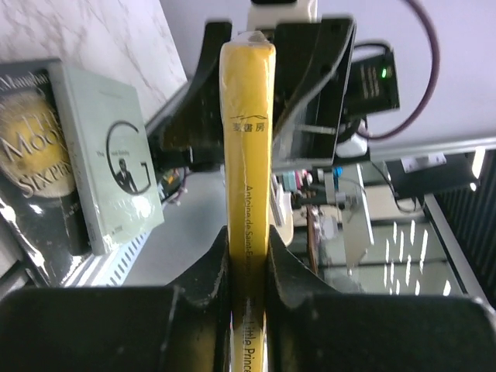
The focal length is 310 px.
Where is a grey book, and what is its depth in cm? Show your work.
Position in the image: (102, 123)
Edges: (90, 73), (129, 240)
Size in pixels = sqrt((129 - 90)**2 + (240 - 73)**2) = 171 px
Physical size ~ 21.4 cm
Distance from the camera = focal length * physical size / size in pixels = 310 * 21.4 / 171 = 38.8 cm
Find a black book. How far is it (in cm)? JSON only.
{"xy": [40, 207], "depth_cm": 30.3}
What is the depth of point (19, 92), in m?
0.294
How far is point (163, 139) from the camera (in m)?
0.200
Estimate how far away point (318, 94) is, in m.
0.216
